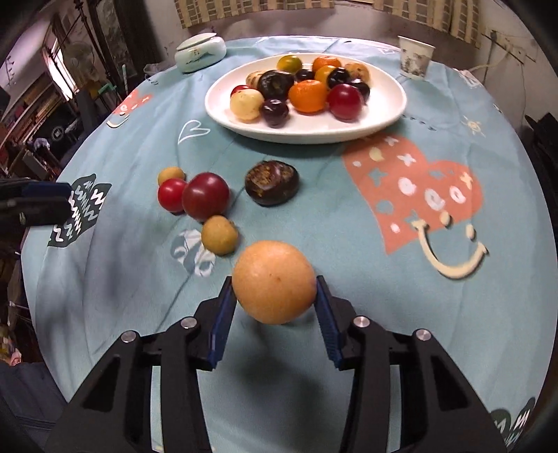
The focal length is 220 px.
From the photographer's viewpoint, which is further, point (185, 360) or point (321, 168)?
point (321, 168)

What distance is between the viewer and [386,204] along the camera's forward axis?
0.157m

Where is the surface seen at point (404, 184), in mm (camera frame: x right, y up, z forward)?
(112, 37, 161)

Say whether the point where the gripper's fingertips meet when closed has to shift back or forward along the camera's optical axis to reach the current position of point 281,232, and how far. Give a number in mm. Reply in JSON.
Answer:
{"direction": "forward", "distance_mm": 31}

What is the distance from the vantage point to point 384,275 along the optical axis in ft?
0.436

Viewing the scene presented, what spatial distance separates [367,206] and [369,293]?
0.069 meters

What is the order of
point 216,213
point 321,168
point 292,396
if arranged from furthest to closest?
point 321,168, point 216,213, point 292,396

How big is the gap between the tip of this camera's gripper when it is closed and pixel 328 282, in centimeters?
3.5

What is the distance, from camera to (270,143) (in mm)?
207

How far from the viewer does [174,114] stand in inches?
11.16

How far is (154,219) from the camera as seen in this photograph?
185 mm

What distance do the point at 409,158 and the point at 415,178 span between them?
0.026 meters

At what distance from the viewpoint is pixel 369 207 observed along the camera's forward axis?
158mm

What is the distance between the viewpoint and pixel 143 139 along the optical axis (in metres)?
0.264

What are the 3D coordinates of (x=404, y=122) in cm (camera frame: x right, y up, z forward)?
(15.2, 12.5, 20.0)

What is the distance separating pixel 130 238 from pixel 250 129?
0.515ft

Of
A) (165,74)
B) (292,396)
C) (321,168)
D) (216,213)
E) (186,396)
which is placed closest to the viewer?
(186,396)

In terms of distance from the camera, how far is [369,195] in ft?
0.534

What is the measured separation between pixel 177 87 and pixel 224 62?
0.427 feet

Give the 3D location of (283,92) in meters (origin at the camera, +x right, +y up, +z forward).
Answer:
(0.009, 0.159, 0.217)

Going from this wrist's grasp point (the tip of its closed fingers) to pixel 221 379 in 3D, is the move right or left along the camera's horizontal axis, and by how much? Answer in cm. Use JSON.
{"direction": "left", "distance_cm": 3.7}

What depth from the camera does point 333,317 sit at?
8.1 centimetres

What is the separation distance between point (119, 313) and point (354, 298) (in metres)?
0.192

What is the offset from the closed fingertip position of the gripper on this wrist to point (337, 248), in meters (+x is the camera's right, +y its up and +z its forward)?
(0.042, 0.021, 0.018)

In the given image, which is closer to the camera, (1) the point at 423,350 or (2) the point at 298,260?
(1) the point at 423,350

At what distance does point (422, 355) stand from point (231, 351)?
0.372 ft

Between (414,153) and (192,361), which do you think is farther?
(414,153)
